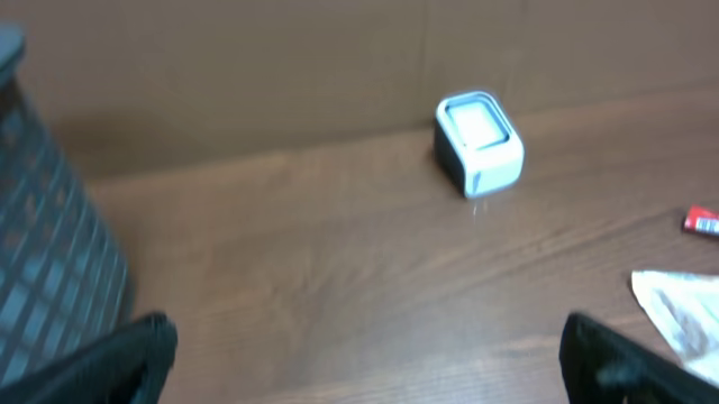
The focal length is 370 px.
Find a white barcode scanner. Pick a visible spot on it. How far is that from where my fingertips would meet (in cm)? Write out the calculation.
Where the fingertips would meet: at (357, 331), depth ≈ 9.5 cm
White barcode scanner: at (479, 143), depth ≈ 48.6 cm
Ahead = object depth - fingertip depth = 48.6 - 9.5 = 39.1 cm
Right of the fingertips ≈ 15.8 cm
Down from the fingertips ≈ -11.4 cm
Straight-line distance = √(ahead² + right² + down²) = √(39.1² + 15.8² + (-11.4)²) = 43.7 cm
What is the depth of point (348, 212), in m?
0.51
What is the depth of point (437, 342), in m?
0.37
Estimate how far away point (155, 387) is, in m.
0.09
